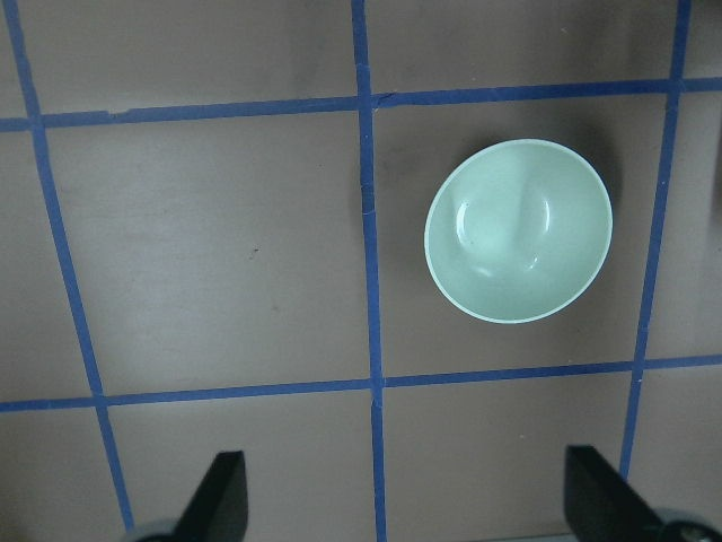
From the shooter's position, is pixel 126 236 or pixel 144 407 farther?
pixel 144 407

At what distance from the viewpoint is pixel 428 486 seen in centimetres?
50.8

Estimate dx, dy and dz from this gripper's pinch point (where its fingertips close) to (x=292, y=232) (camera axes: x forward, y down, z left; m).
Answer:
(0.261, -0.089, 0.068)

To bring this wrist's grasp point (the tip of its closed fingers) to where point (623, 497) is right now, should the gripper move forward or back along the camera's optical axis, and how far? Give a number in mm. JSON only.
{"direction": "back", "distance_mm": 44}

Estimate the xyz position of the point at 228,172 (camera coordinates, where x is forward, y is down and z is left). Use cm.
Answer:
(40.4, -7.6, 10.4)

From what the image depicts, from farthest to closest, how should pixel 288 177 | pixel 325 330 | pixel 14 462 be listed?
pixel 14 462
pixel 325 330
pixel 288 177

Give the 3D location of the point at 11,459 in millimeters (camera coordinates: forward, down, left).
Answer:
(481, 173, 324)

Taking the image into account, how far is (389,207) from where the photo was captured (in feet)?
1.37

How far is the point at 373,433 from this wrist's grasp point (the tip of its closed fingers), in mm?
339

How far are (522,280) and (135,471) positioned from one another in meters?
0.39

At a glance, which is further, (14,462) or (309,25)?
(14,462)

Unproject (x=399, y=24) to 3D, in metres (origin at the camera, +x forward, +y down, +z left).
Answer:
(0.376, -0.177, -0.026)

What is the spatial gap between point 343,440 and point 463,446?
113 millimetres

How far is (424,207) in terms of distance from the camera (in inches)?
16.52

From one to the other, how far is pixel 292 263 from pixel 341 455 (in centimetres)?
19.3

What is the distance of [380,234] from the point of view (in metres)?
0.42

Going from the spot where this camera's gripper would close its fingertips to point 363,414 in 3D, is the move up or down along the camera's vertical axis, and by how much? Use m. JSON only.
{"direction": "down", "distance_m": 0.074}

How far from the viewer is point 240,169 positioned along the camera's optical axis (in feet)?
1.33

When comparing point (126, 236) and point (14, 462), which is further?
point (14, 462)

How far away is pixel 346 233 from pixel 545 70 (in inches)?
7.60

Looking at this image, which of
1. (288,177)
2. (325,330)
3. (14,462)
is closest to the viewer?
(288,177)

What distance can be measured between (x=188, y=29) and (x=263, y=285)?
0.20 m

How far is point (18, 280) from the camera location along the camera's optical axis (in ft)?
1.40

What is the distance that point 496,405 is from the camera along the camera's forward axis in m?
0.48

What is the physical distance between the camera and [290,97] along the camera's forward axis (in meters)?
0.39

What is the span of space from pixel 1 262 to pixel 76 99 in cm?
14.8

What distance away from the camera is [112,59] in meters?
0.38
